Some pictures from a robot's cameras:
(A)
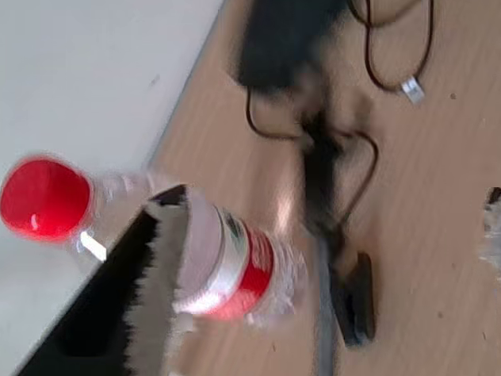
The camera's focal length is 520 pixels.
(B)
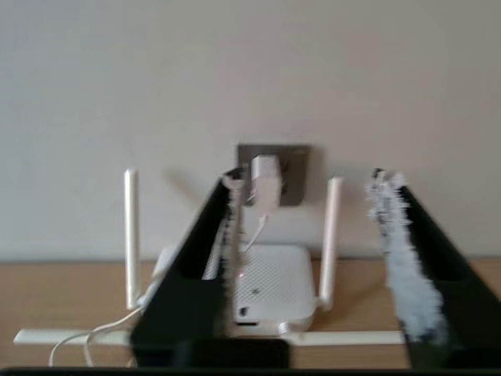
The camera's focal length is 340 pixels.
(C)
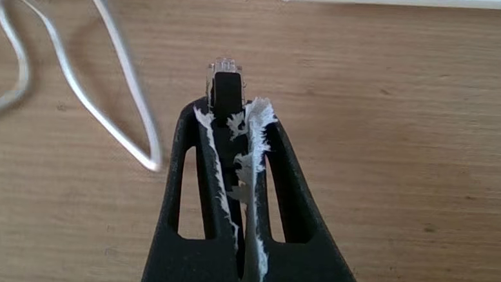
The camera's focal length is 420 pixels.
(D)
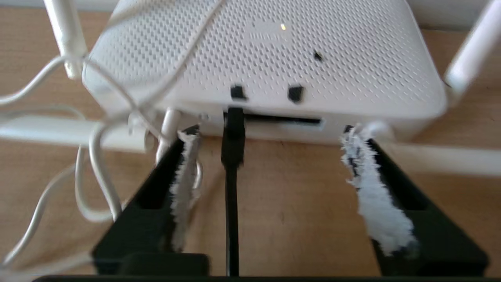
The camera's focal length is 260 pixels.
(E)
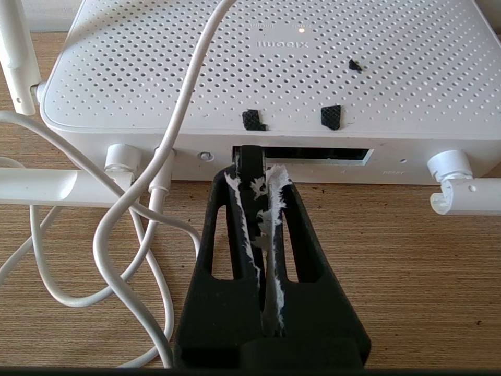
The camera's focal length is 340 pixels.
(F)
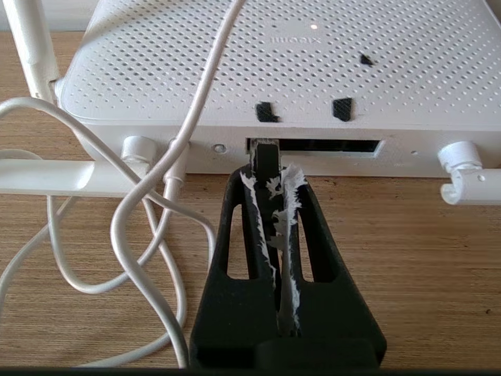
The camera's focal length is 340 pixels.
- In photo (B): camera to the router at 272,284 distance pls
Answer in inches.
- The router at 272,284 lies at roughly 16.6 in from the camera.
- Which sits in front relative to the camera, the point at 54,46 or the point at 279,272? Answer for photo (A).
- For the point at 54,46 versus the point at 279,272, closer to the camera is the point at 279,272.
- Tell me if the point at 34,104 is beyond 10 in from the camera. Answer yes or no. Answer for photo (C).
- No
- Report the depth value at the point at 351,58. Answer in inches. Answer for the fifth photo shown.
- Seen from the camera, the point at 351,58 lies at a depth of 5.8 in.
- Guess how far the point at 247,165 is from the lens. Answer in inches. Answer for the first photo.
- From the lens, the point at 247,165 is about 16.7 in away.
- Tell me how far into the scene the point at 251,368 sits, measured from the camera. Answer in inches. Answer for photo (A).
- From where the picture was taken, the point at 251,368 is about 14.1 in away.
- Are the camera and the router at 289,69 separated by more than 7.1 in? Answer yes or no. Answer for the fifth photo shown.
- No
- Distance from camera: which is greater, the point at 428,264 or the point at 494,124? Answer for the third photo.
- Of the point at 428,264 and the point at 494,124, the one farther from the camera is the point at 494,124.
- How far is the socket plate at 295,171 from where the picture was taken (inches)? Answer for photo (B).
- The camera is separated from the socket plate at 295,171 by 17.2 in.
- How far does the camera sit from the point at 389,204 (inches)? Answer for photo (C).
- The camera is separated from the point at 389,204 by 6.0 in.
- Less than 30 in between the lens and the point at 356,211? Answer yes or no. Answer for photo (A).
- Yes
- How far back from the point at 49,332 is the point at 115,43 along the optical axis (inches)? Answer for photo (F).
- The offset in depth of the point at 115,43 relative to the point at 49,332 is 1.4 in.
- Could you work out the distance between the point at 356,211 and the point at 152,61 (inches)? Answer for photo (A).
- The distance of the point at 356,211 from the point at 152,61 is about 8.9 in.
